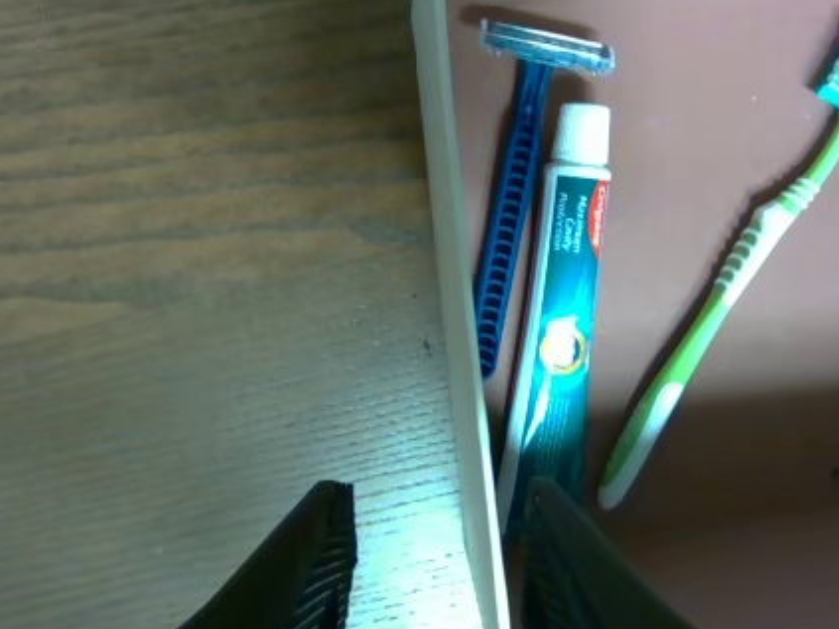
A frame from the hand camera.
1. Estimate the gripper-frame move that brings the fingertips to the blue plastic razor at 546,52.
4.1 cm right / 4.8 cm up / 14.9 cm forward
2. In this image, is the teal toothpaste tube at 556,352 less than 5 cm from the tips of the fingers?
nope
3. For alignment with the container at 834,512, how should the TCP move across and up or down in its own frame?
14.8 cm right / 10.2 cm down
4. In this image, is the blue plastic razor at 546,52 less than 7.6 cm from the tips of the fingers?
nope
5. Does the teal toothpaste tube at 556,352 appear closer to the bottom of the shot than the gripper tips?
nope
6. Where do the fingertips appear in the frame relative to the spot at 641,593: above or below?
above
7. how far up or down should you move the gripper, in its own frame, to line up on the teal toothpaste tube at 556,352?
3.9 cm down
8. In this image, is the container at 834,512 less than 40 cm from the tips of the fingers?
yep
